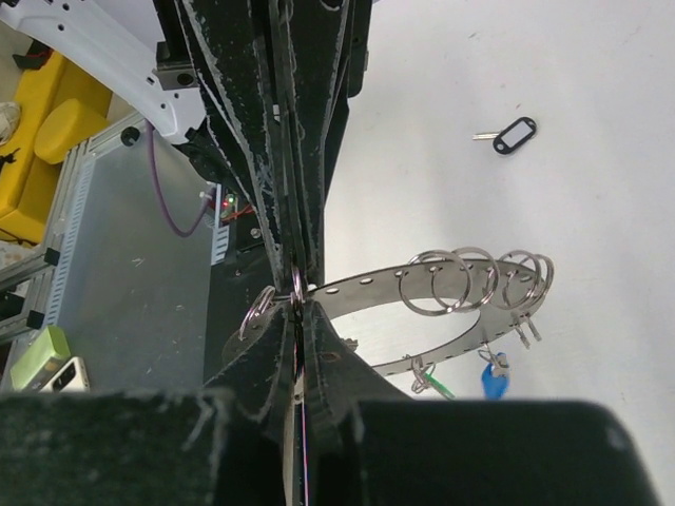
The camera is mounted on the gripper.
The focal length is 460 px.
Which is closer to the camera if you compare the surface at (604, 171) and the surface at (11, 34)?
The nearer one is the surface at (604, 171).
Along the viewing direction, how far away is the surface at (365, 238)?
Close to 508 mm.
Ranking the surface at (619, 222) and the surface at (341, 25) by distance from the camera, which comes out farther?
I'd go with the surface at (619, 222).
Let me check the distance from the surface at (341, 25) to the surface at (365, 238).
About 389 mm, straight-line.
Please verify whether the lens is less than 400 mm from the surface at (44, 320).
No.
